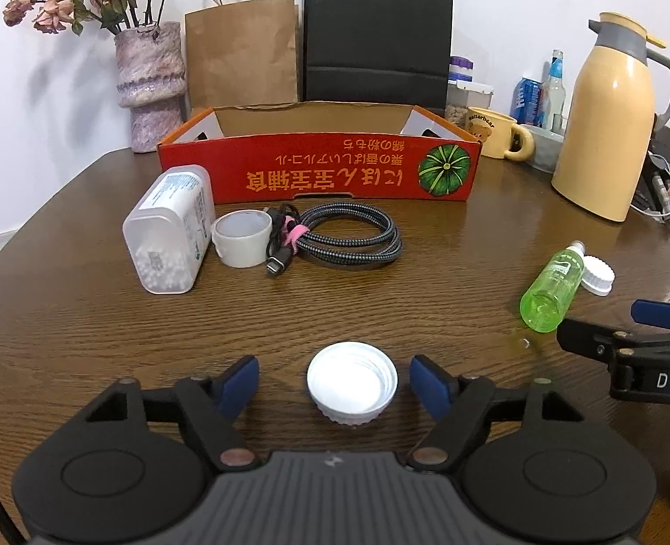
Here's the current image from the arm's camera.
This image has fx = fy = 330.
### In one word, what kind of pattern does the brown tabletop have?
Woodgrain

### From the camera, how far is the red cardboard box at pixel [319, 169]?
30.4 cm

### Roughly how far is the spot at pixel [379, 501] from the white screw cap at pixel [351, 389] in the actual scene?
9.4 cm

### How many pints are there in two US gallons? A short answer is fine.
16 pints

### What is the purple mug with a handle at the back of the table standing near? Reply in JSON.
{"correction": "the mug is yellow, not purple", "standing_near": "the red cardboard box"}

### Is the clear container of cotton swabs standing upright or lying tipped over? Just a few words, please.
Standing upright, leaning slightly

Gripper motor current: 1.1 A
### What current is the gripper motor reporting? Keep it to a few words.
1.1 A

### Can you tell how far the white screw cap at pixel [351, 389] is from the camera?
14.0 cm

